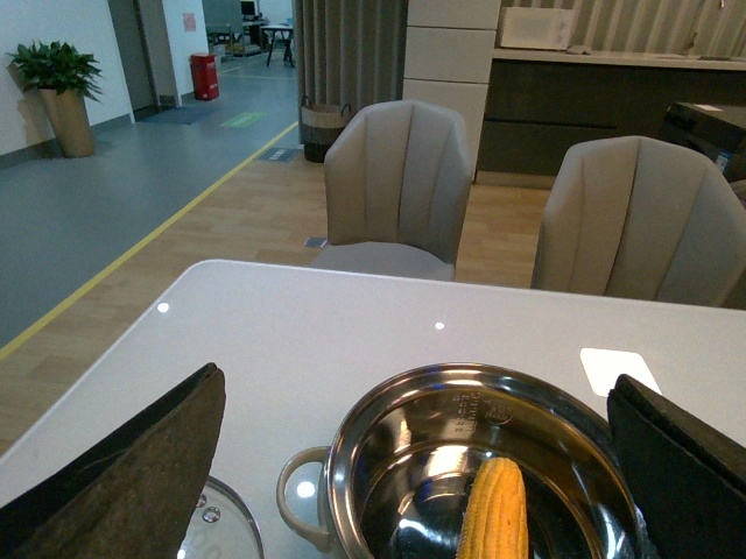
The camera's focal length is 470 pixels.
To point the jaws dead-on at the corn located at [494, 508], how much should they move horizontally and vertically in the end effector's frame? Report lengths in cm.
7.0 cm right, then 20.3 cm down.
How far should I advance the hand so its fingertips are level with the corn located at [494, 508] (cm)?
~10.9 cm.
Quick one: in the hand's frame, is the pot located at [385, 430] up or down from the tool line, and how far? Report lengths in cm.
23.4 cm down.
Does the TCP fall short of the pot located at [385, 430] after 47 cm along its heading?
No.
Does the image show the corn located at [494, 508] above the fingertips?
No.
